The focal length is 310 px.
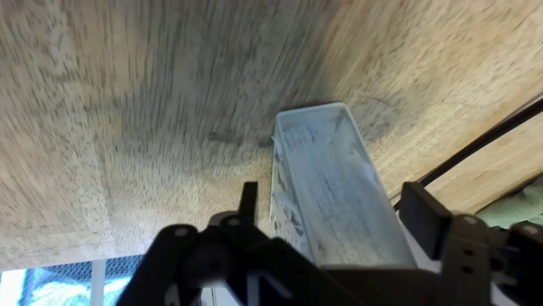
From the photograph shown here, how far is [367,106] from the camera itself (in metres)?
0.181

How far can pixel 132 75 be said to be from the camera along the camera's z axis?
127mm

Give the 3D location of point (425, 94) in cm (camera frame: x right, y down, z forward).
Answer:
(9.0, -3.5, 18.4)

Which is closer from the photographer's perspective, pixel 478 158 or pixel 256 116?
pixel 256 116

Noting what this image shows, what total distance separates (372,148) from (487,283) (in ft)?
0.496

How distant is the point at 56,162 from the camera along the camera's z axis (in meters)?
0.160

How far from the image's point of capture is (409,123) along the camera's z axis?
209mm

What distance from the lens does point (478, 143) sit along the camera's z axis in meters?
0.260

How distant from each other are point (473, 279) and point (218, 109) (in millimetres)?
121

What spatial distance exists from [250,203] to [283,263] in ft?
0.163

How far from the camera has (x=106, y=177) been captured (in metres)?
0.181

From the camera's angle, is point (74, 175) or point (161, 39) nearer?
point (161, 39)

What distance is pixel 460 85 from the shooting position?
184 millimetres

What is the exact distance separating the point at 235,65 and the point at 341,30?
0.155 feet

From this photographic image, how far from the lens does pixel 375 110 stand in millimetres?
186

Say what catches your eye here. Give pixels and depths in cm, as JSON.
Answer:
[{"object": "napkin holder", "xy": [339, 191], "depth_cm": 14.3}]

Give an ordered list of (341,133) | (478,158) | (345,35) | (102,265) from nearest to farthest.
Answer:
(345,35) < (341,133) < (478,158) < (102,265)

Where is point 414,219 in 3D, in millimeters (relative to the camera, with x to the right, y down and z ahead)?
(67, 31, 149)
